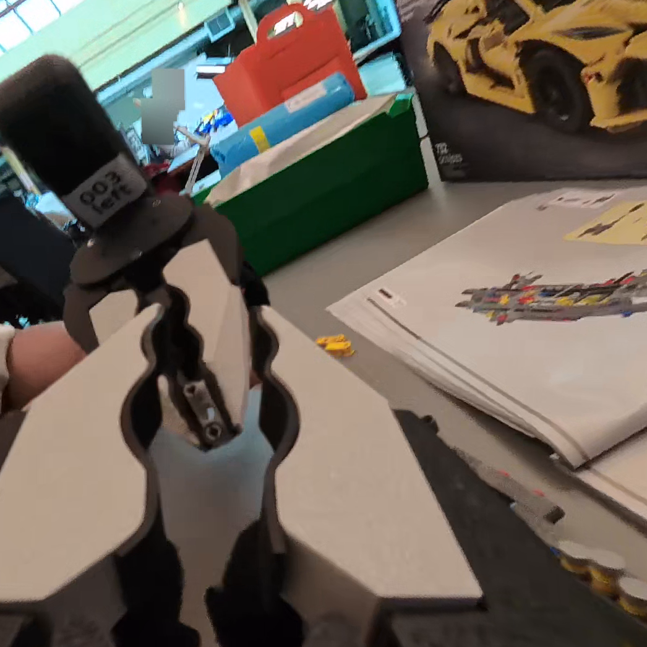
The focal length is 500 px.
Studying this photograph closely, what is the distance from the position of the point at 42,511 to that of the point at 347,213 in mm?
571

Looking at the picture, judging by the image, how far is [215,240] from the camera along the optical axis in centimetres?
22.5

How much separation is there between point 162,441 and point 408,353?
0.634 ft

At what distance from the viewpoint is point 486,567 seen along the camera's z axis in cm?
7.1

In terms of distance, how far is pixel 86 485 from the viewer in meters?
0.070

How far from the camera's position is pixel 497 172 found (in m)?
0.546

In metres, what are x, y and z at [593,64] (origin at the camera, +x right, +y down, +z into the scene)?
(0.179, -0.178, 0.416)

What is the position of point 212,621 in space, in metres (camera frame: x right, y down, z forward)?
(-0.052, 0.138, 0.213)

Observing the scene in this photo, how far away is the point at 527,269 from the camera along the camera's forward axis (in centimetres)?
37.7

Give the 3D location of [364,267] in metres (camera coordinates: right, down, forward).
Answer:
(0.031, -0.051, 0.505)

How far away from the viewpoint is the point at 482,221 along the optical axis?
1.594 ft

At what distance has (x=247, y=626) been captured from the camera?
0.205 m

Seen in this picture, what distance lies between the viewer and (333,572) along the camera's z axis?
0.065 m

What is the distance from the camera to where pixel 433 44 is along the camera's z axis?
1.719 ft

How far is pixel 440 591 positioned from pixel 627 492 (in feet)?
0.561
